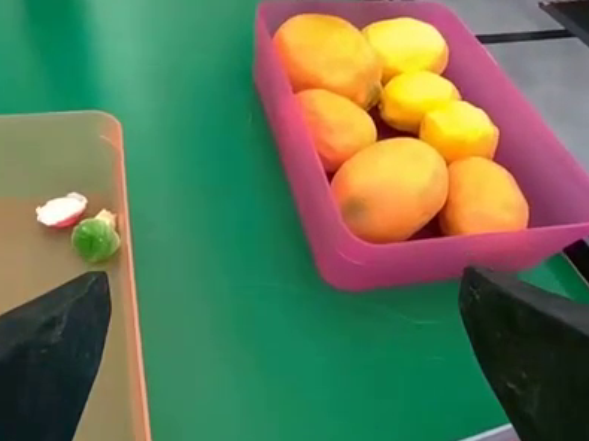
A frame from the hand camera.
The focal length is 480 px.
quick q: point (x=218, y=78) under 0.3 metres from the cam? Nope.
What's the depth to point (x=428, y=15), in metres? Close to 0.462 metres.
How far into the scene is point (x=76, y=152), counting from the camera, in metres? It's roughly 0.295 metres from the lens.
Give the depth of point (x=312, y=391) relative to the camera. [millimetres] 282 millimetres from the camera.
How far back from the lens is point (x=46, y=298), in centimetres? I'd estimate 8.4 centimetres.
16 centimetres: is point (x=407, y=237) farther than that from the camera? Yep.
